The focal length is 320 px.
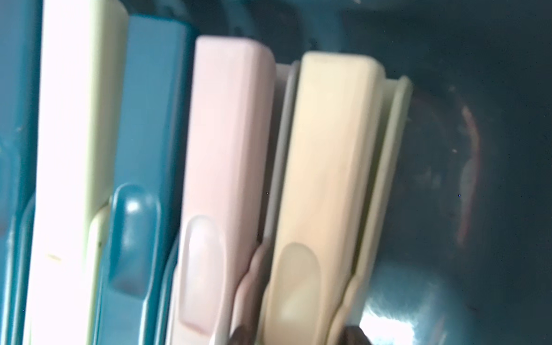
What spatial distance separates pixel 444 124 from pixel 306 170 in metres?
0.057

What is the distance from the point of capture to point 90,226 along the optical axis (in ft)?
0.376

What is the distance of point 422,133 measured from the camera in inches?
4.31

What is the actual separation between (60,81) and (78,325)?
0.080m

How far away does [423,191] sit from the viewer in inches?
4.42

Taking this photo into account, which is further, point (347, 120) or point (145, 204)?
point (145, 204)

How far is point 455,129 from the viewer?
106 mm

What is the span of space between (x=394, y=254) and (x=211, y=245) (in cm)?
6.8

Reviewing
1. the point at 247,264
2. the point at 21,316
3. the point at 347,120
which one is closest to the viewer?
the point at 347,120

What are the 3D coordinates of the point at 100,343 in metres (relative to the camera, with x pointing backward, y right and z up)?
(-0.118, -0.062, -0.057)

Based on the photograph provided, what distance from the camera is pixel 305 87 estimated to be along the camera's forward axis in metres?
0.086

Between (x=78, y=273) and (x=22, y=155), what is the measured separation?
0.145 feet

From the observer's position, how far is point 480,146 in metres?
0.105

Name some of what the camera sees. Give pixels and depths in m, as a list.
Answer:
- end pliers (324, 186): 0.086 m

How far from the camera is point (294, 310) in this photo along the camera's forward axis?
0.091 metres

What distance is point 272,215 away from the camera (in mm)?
103

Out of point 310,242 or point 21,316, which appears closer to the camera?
point 310,242

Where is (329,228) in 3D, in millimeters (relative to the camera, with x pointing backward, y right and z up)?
(-86, 15, -14)
